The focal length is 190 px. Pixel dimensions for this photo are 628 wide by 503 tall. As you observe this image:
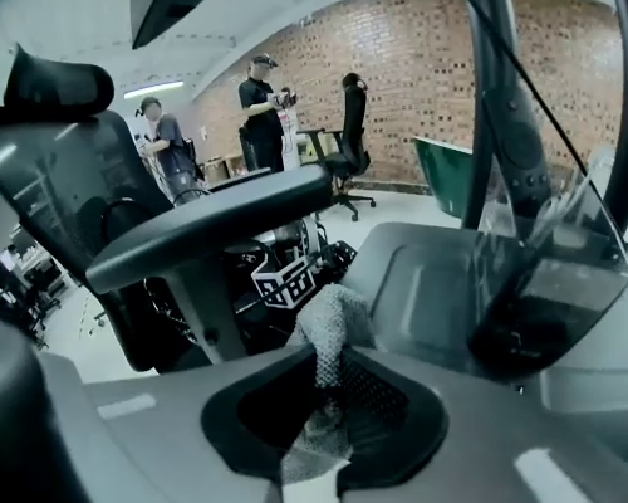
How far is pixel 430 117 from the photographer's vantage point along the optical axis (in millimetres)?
1572

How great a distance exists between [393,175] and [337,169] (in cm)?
107.2

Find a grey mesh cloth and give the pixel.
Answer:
(328, 332)

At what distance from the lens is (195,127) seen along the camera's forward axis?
416.9 cm

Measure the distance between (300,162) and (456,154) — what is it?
201.3 cm

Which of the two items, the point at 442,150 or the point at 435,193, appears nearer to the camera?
the point at 442,150

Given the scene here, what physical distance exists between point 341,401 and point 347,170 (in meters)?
1.69

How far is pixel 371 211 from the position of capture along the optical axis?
186.3 cm

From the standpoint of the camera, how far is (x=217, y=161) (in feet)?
12.76

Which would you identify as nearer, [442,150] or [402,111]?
[442,150]

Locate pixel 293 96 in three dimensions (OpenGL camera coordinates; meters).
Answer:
(-0.237, 1.563, -1.615)

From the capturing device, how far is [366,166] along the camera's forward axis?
5.190ft

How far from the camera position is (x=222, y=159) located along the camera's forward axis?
3.85 m

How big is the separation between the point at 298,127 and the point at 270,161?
1066mm

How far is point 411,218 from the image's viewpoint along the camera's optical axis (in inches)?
64.30

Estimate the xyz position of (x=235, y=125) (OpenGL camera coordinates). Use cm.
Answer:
(-165.6, 258.7, -340.1)

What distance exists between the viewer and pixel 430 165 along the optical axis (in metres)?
1.41

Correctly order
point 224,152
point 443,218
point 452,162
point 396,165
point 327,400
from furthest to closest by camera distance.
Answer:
point 224,152
point 396,165
point 443,218
point 452,162
point 327,400
